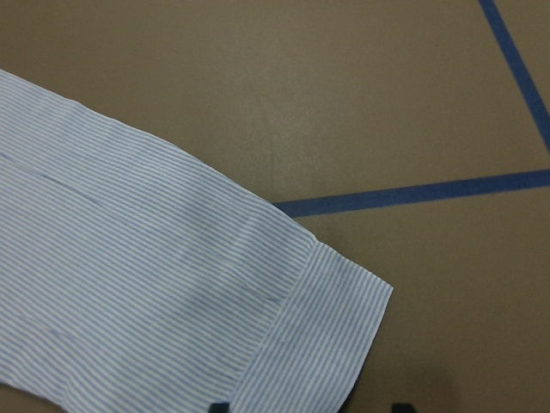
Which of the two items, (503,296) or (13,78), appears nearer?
(503,296)

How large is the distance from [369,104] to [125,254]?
16.5 cm

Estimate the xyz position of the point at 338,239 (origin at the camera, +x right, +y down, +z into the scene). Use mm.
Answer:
(32, 18, 206)

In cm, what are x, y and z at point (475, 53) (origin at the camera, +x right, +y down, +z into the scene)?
(12.7, -9.6, 25.2)

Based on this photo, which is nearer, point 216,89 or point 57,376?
point 57,376

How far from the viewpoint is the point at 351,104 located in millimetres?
241

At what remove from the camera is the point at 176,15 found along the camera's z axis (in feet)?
0.93

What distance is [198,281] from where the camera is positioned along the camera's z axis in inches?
7.91

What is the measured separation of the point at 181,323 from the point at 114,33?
0.21 metres

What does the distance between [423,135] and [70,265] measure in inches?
8.14

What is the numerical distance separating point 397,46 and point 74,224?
225 millimetres

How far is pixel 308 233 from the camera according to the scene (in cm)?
20.8

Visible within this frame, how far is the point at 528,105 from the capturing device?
0.23m

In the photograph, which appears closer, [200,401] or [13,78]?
[200,401]

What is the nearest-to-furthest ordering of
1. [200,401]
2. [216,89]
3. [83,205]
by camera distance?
[200,401] → [83,205] → [216,89]

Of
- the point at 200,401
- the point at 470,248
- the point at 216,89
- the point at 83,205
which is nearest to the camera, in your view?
the point at 200,401

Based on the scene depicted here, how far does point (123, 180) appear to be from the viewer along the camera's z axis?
0.23 metres

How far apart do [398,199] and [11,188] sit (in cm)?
22.1

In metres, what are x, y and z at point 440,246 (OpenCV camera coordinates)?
(0.083, 0.021, 0.202)

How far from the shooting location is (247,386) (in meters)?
0.18

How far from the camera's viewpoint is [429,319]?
187mm

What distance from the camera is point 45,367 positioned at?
0.617 ft

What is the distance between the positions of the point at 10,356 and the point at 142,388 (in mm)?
68
